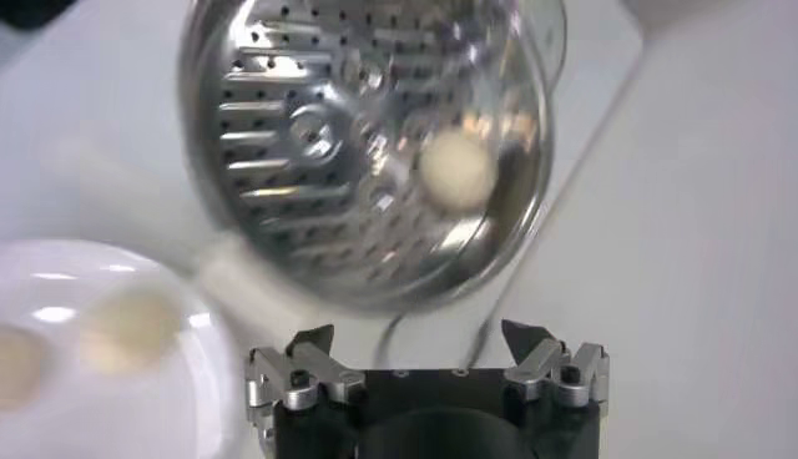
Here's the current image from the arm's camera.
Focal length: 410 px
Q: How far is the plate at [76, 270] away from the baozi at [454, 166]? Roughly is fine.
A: approximately 37 centimeters
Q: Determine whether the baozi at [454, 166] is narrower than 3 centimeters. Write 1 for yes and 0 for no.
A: 0
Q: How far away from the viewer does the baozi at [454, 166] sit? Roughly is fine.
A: approximately 36 centimeters
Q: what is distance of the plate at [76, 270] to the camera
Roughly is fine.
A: approximately 39 centimeters
